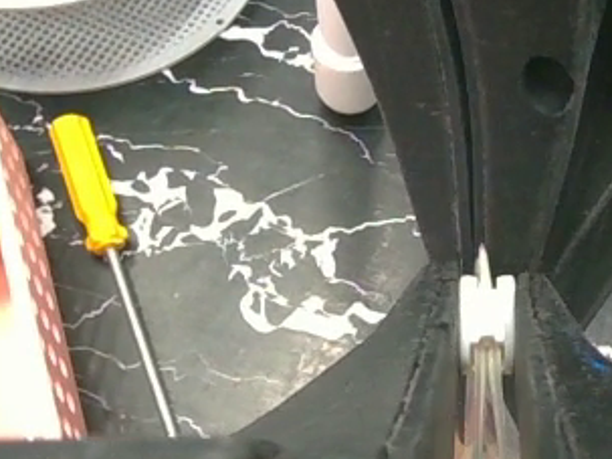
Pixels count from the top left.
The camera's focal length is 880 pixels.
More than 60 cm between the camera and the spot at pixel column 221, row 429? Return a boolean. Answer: False
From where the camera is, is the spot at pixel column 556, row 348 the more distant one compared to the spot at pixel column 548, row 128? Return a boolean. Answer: False
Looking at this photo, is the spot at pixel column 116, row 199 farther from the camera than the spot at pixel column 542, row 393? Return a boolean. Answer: True
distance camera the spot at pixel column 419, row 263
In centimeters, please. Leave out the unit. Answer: 40.3
